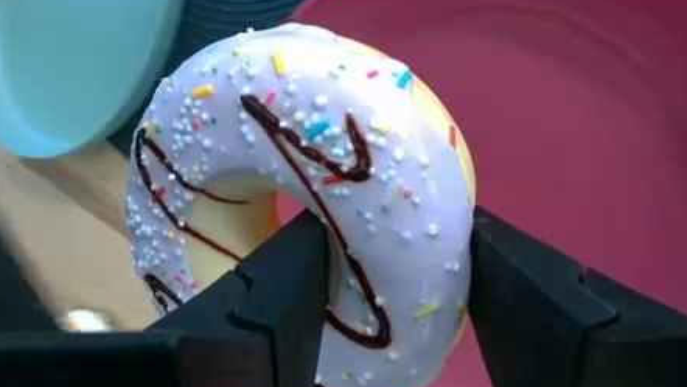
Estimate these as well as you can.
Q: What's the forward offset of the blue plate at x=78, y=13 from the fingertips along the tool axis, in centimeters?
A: 23.6cm or so.
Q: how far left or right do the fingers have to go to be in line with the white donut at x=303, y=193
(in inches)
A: Something like 0.7in left.
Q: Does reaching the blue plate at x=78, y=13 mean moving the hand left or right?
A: Left, no doubt.
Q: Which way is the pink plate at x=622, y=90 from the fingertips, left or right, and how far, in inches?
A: Just about 3.2in right.
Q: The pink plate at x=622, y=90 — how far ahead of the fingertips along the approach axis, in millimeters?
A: Roughly 69mm ahead of the tips.
